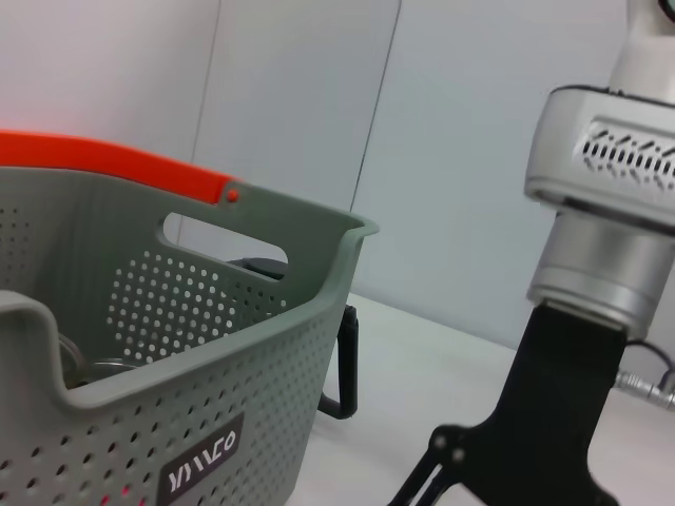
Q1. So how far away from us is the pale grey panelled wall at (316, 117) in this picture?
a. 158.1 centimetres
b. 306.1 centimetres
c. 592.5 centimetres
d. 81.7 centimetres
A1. d

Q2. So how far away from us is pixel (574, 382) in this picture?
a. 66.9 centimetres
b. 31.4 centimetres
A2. b

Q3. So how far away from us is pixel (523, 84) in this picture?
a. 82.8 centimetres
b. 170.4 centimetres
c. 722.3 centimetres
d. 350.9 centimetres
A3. a

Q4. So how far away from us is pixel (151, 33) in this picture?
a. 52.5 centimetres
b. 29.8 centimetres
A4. a

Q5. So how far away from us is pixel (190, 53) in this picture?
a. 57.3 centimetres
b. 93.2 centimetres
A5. a

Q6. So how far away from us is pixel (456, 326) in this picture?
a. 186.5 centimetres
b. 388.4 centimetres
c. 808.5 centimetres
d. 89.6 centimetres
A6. d

